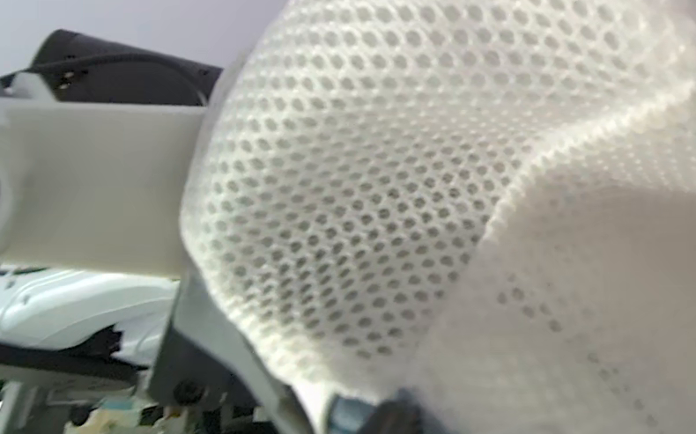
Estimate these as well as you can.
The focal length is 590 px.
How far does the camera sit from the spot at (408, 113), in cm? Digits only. 10.8
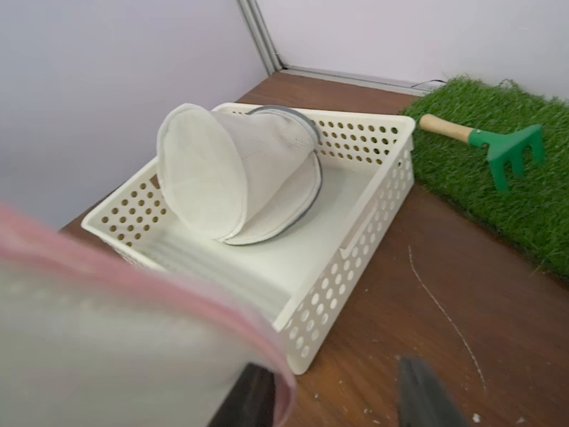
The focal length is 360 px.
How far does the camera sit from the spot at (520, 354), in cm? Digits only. 26.7
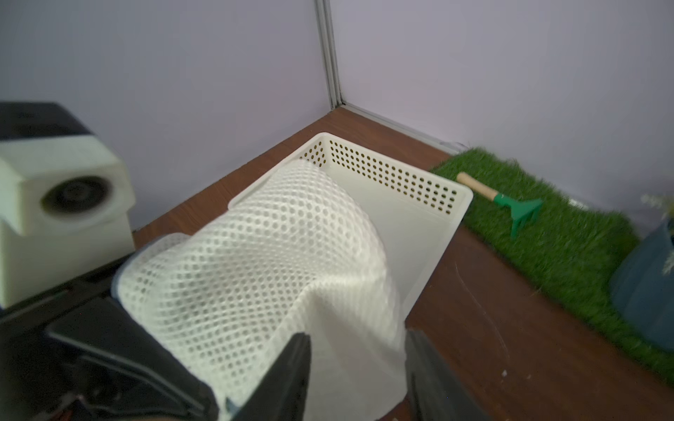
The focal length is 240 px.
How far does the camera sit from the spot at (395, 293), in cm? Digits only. 11.3
